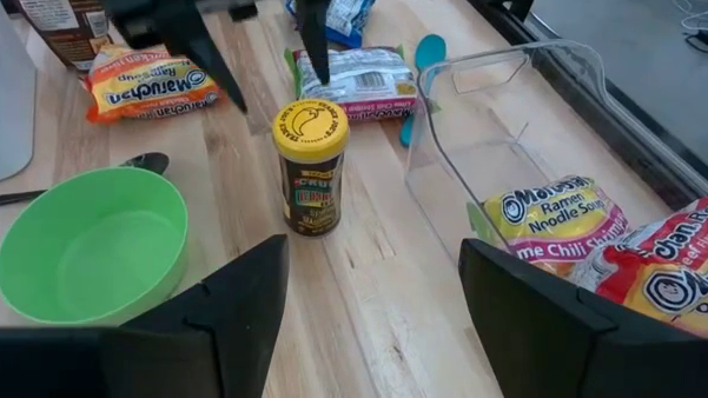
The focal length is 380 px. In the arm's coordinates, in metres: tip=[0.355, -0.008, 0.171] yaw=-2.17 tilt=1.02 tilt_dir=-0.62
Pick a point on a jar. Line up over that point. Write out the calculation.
Jar: at (309, 167)
Going straight down, the gripper lands at: (343, 387)
Error right in the picture ≈ -0.027 m
Error up in the picture ≈ 0.111 m
Picture right, in the arm's axes = (cos(yaw), sin(yaw)) = (cos(-2.17), sin(-2.17)) = (-0.564, -0.826)
Picture up, in the arm's axes = (-sin(yaw), cos(yaw)) = (0.826, -0.564)
Move = error right × picture right + error up × picture up = -0.027 × (-0.564, -0.826) + 0.111 × (0.826, -0.564) = (0.107, -0.040) m
Goal = tip + move = (0.355, -0.008) + (0.107, -0.040) = (0.462, -0.048) m
Distance to move = √(0.107² + (-0.040)²) = 0.114 m
Lined up already (within 0.02 m)? 0.114 ≥ 0.02, so no
